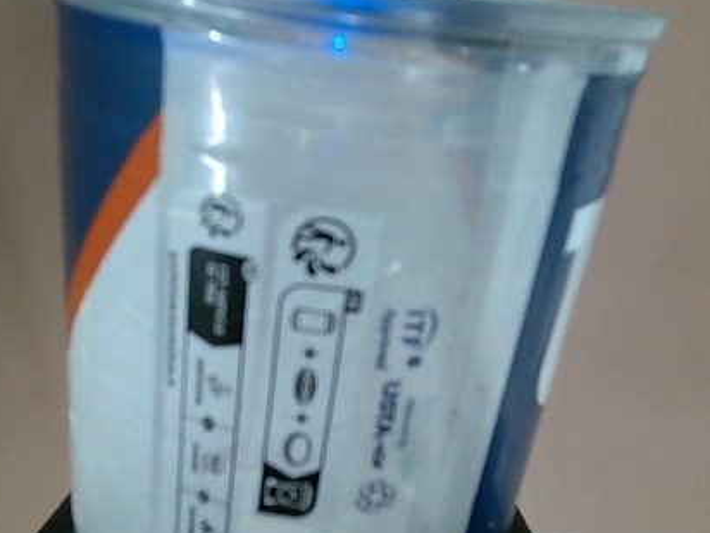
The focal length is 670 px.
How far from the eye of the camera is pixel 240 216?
0.075 metres

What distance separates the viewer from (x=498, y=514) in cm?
10.9

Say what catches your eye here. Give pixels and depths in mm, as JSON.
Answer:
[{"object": "tennis can", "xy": [333, 292], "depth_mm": 77}]

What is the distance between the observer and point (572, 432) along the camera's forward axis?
387mm

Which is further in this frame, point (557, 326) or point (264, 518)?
point (557, 326)

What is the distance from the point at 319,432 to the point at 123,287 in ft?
0.098

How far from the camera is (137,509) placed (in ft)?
0.294

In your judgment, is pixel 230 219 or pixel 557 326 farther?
pixel 557 326

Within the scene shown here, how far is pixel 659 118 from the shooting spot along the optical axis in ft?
1.228

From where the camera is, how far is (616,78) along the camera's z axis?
0.502 feet

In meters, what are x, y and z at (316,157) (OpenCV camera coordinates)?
(-0.004, -0.012, 0.073)

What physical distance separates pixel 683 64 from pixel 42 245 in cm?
37.0

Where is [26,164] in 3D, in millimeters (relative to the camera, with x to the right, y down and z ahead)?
(-178, -55, 353)

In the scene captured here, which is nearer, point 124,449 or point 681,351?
point 124,449

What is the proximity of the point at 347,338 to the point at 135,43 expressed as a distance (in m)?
0.042

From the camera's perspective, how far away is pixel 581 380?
0.384 meters

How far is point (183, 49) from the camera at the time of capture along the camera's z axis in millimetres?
72

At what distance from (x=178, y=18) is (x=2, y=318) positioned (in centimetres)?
34.2
